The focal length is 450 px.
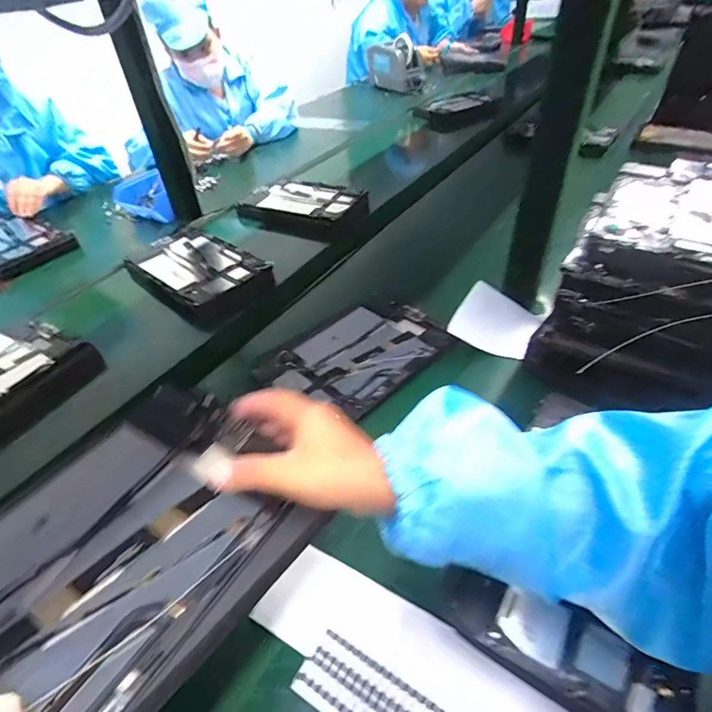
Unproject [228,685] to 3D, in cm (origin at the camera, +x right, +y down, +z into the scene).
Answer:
(-9.6, 24.8, 33.6)

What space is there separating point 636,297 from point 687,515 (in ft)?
0.716

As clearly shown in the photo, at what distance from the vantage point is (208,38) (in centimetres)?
121.5

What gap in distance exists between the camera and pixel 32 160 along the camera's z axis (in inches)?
39.76

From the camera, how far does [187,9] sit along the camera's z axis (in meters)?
1.152

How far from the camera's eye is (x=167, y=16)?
3.805 ft

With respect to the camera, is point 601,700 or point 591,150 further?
point 591,150

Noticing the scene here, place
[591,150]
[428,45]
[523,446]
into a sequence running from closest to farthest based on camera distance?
[523,446], [591,150], [428,45]

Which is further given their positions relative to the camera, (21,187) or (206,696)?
(21,187)

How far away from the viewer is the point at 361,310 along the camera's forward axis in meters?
0.638

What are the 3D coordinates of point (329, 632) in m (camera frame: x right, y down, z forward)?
(-0.021, 0.221, 0.358)

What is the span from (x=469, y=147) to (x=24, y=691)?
66.4 cm

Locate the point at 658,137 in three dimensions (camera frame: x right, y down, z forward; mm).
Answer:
(732, -530, 1083)

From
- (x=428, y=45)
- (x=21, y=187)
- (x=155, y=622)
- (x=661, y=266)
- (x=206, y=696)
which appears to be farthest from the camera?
(x=428, y=45)

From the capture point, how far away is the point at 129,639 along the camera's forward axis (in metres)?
0.221

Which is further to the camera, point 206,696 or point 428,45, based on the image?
point 428,45

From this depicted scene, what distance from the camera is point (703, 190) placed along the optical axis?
1.388ft

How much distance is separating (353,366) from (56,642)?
1.280 feet

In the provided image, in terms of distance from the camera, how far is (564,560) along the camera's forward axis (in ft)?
0.858

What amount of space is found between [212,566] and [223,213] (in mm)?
850

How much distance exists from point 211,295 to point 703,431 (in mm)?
618

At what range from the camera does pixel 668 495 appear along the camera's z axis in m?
0.234

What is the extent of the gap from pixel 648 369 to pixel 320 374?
13.79 inches
